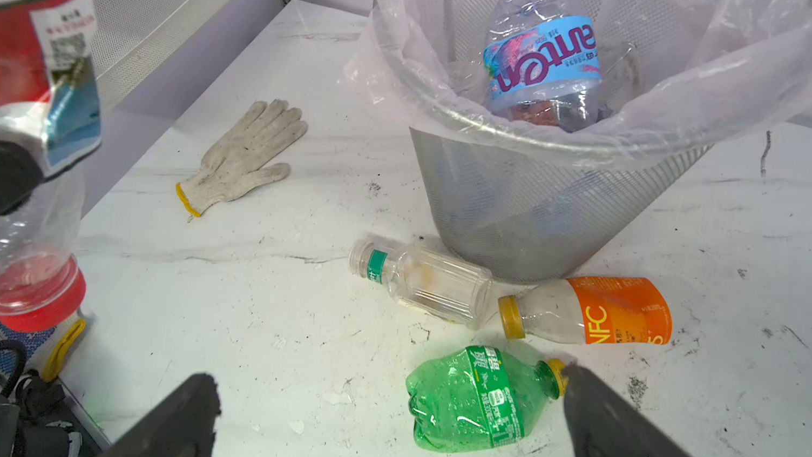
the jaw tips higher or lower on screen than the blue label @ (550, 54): Lower.
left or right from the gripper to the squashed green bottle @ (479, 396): Right.
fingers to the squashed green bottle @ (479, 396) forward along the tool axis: 15.0cm.
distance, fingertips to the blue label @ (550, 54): 27.5cm.
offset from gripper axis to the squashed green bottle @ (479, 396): Right: 8.8cm / down: 22.6cm.
